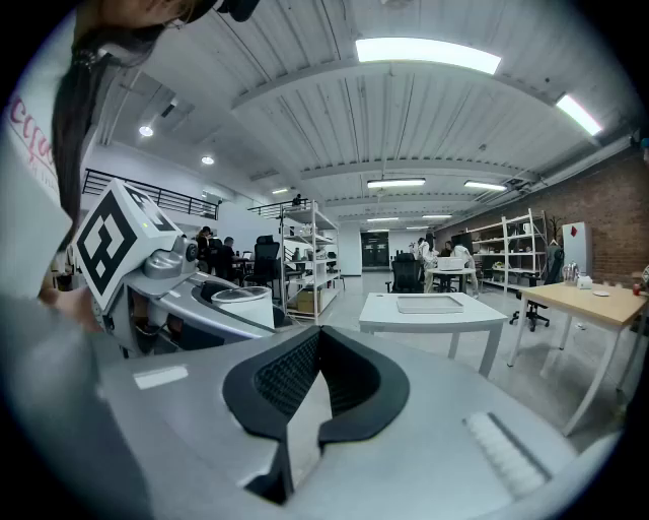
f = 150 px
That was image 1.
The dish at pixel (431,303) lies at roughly 0.75 m from the camera.
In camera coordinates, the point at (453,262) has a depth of 2.15 m.
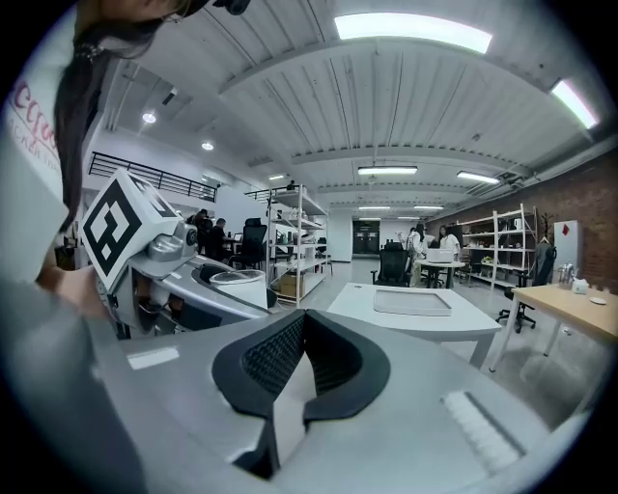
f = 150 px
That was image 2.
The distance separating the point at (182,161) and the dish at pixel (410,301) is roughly 7.83 m.
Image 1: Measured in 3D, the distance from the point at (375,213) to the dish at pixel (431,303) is 4.71 m.
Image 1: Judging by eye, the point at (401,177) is 2.86 m from the camera.
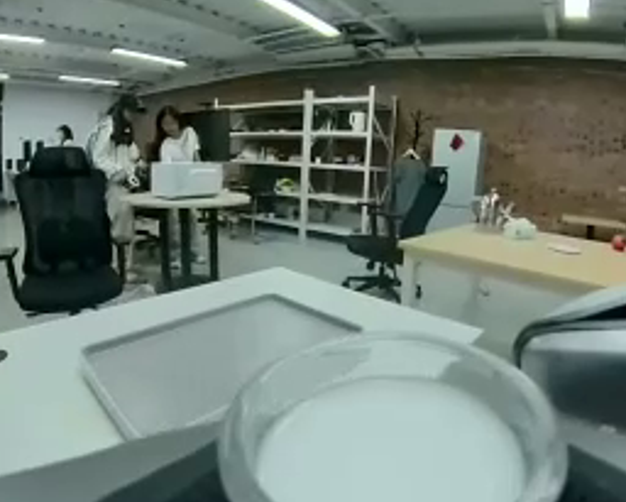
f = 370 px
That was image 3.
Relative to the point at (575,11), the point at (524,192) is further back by 1.45 m.
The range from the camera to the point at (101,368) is 0.45 m.
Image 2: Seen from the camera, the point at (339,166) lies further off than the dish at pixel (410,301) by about 2.32 m.
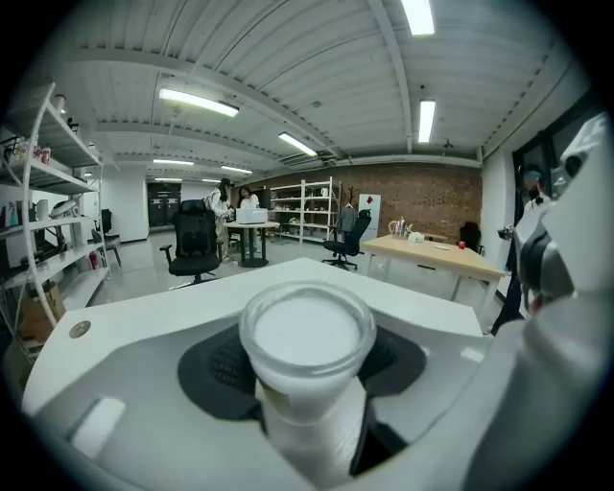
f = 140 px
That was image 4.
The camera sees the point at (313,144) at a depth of 3.07 m.
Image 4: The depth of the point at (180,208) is 1.24 m.
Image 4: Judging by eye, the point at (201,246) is 1.40 m from the camera.
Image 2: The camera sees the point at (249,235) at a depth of 2.37 m.
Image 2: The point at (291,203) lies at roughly 2.44 m from the camera.
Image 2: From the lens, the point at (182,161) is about 4.42 m away.
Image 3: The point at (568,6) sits 1.88 m from the camera.
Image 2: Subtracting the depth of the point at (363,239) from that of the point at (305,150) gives -2.79 m.
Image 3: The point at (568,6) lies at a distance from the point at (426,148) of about 2.18 m.
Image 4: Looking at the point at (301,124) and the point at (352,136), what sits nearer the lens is the point at (301,124).
